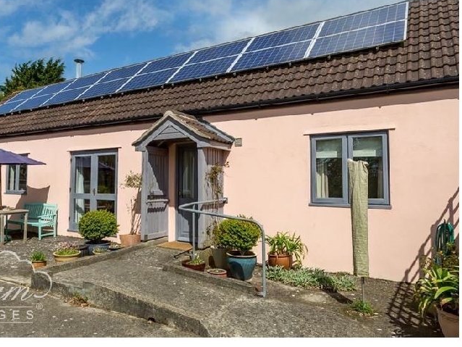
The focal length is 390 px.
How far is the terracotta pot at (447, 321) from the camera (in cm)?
447.9
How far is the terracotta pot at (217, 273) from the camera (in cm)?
703.1
